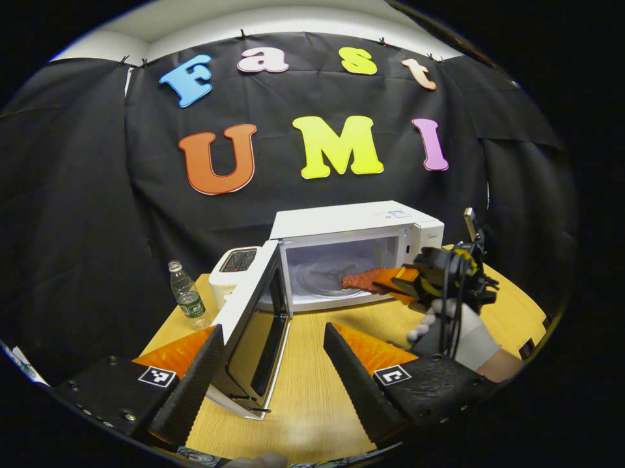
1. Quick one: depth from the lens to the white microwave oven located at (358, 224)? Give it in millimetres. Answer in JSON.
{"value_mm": 457}
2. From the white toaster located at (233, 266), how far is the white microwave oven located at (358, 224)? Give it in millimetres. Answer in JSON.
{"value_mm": 315}
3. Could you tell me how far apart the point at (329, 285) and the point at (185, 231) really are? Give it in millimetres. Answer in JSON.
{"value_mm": 584}
